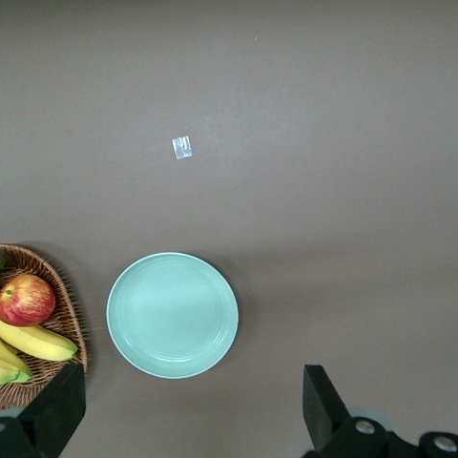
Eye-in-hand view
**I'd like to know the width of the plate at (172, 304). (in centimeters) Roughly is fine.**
Roughly 20 centimeters.

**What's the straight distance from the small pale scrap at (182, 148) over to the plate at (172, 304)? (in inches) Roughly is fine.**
Roughly 9 inches.

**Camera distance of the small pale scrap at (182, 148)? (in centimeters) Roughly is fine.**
Roughly 55 centimeters.

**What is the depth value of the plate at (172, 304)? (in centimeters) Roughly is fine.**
Roughly 58 centimeters.

